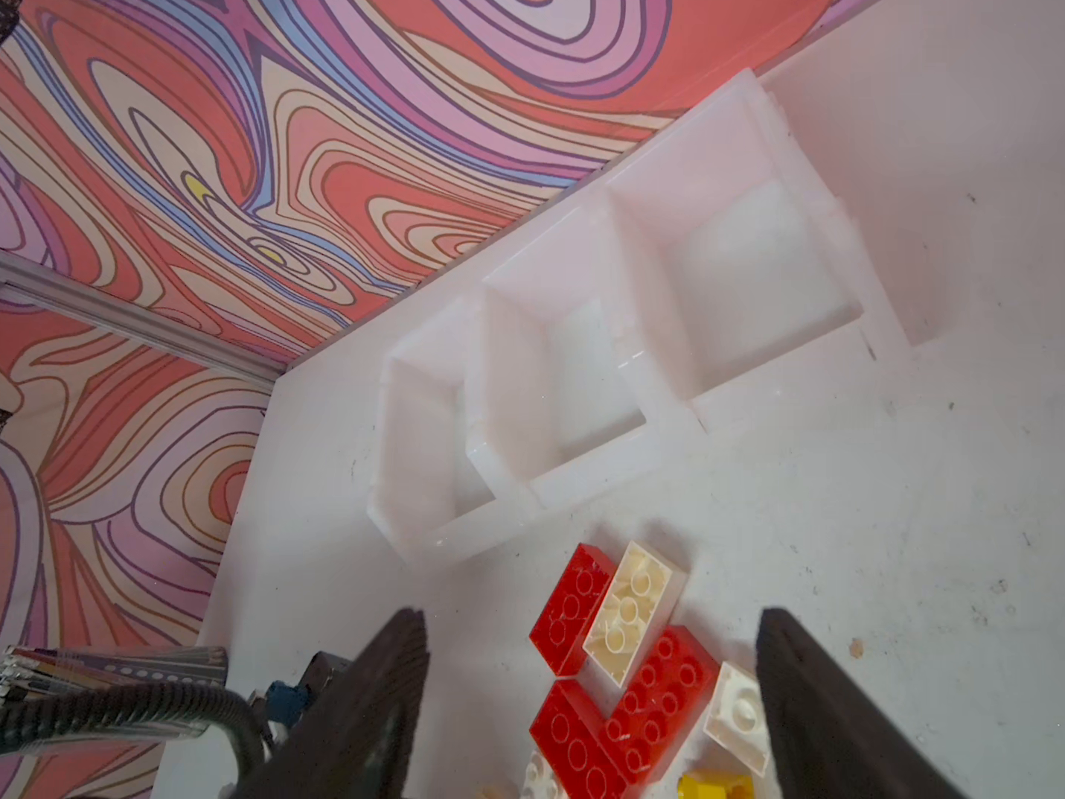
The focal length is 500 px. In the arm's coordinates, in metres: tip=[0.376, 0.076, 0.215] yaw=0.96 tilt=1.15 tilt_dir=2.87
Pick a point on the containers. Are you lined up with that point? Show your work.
Containers: pixel (587, 465)
Going straight down, the gripper lands at: (844, 666)
Error right in the picture ≈ -0.112 m
Error up in the picture ≈ 0.103 m
Picture right, in the arm's axes = (cos(yaw), sin(yaw)) = (cos(0.96), sin(0.96)) = (0.574, 0.819)
Picture up, in the arm's axes = (-sin(yaw), cos(yaw)) = (-0.819, 0.574)
Move = error right × picture right + error up × picture up = -0.112 × (0.574, 0.819) + 0.103 × (-0.819, 0.574) = (-0.149, -0.033) m
New position = tip + move = (0.376, 0.076) + (-0.149, -0.033) = (0.227, 0.043) m
Distance to move = √((-0.149)² + (-0.033)²) = 0.153 m
Lined up (within 0.02 m)? 0.153 ≥ 0.02, so no
